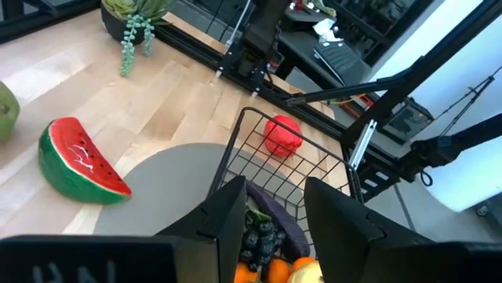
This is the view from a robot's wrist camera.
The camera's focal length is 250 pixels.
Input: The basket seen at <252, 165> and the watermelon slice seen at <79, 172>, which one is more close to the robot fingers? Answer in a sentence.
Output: I'd say the watermelon slice.
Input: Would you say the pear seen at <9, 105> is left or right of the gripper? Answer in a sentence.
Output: For the pear seen at <9, 105>, it's left.
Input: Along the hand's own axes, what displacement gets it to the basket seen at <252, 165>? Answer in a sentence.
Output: The TCP reaches the basket seen at <252, 165> after a tool-frame translation of 14mm to the left, 157mm down and 366mm forward.
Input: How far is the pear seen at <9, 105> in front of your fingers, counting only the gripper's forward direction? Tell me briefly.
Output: About 194mm along the axis.
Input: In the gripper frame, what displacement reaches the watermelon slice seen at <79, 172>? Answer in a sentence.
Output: Move the gripper 214mm to the left, 76mm down and 167mm forward.
